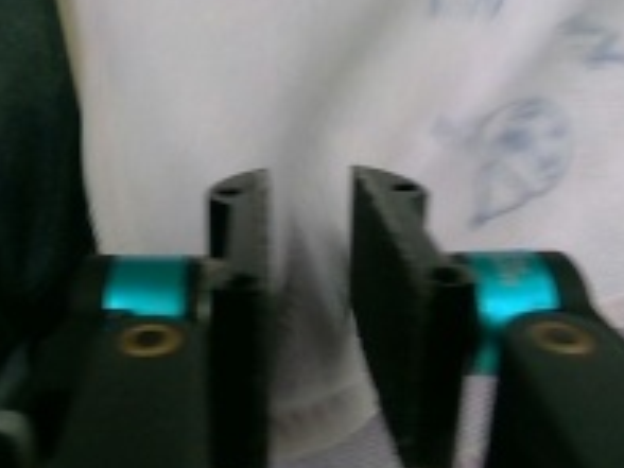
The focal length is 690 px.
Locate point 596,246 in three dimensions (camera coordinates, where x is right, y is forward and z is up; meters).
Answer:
(0.060, 0.153, -0.002)

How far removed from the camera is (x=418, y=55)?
17.6cm

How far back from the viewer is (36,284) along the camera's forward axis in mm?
331

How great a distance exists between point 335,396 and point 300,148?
0.064m

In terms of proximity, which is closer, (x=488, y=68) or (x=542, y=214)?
(x=542, y=214)

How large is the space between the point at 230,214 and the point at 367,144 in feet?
0.247

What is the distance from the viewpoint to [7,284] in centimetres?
32.3

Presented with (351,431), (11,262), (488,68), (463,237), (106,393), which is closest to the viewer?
(106,393)

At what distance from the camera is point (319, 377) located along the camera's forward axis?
12.6cm

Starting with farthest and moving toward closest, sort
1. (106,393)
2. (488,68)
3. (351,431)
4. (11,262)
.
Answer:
(11,262) → (488,68) → (351,431) → (106,393)

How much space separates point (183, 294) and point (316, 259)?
0.065 meters

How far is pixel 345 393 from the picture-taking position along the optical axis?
0.407ft

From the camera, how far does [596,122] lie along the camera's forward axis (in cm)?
16.9

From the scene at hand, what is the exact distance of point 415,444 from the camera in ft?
0.278

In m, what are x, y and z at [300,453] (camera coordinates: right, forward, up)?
(-0.002, 0.119, -0.037)

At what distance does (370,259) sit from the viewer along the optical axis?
0.325 ft

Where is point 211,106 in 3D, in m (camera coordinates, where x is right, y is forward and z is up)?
(-0.026, 0.177, 0.033)

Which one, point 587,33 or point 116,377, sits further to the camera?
point 587,33

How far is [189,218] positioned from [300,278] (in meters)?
0.037

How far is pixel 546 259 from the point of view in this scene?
0.085 meters

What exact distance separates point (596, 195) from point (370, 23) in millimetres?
71

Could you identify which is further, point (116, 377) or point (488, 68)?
point (488, 68)
